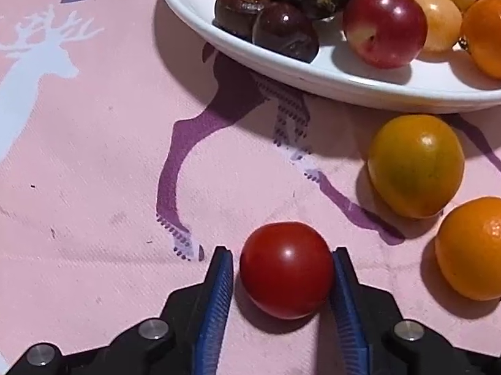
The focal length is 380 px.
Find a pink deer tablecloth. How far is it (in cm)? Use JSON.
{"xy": [40, 193], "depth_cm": 13.4}
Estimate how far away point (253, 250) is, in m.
0.11
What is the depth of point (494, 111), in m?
0.18
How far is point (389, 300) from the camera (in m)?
0.09
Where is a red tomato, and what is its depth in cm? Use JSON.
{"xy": [286, 279], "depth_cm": 10.3}
